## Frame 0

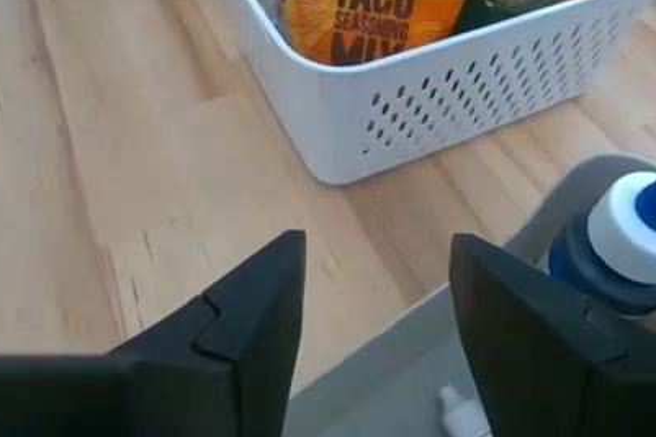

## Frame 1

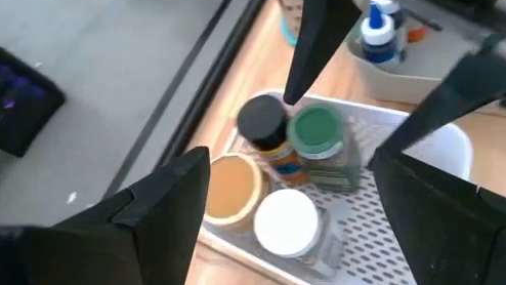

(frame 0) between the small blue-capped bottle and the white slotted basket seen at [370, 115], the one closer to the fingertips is the small blue-capped bottle.
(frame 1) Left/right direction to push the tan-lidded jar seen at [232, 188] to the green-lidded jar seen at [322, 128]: right.
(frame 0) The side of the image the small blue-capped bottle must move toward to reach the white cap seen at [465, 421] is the left.
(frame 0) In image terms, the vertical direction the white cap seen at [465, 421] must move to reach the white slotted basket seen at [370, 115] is up.
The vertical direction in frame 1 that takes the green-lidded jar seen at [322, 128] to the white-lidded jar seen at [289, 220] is down.
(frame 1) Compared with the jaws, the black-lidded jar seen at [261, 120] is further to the left in the image.
